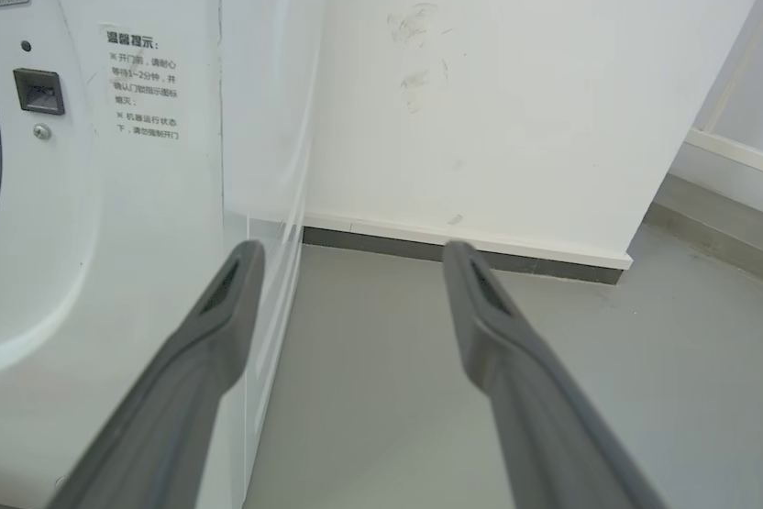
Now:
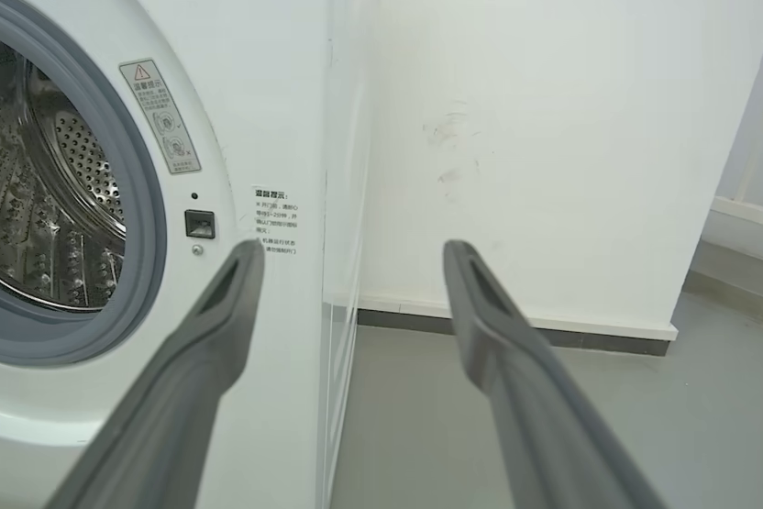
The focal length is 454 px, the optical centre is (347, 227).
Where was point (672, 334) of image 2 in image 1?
[627, 263]
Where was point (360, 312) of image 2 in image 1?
[306, 230]
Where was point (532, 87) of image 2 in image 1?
out of view
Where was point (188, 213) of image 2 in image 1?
[20, 73]
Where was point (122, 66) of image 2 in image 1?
out of view
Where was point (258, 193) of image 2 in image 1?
[111, 37]
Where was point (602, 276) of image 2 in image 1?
[566, 201]
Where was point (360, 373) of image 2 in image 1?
[304, 295]
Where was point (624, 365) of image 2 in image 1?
[576, 293]
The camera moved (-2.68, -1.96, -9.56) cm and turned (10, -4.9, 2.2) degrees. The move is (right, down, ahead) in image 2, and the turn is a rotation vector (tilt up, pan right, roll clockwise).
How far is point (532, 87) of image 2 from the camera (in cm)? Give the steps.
Same point in image 1: out of view, so can't triangulate
Depth by eye ≈ 84.2 cm
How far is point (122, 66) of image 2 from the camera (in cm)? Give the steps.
Same point in image 1: out of view, so can't triangulate
Depth by eye ≈ 31.0 cm
